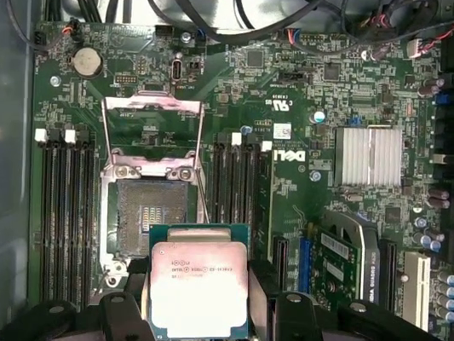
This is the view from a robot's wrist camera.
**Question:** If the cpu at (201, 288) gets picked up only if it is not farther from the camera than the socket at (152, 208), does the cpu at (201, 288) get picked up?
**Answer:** yes

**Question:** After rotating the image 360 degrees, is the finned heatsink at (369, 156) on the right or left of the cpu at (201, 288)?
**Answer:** right

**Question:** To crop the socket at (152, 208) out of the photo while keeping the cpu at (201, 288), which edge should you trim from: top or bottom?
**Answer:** top

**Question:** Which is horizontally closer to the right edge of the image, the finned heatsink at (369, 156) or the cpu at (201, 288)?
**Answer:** the finned heatsink

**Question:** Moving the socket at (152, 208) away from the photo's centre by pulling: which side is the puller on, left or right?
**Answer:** left

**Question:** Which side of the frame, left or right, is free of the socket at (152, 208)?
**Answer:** right

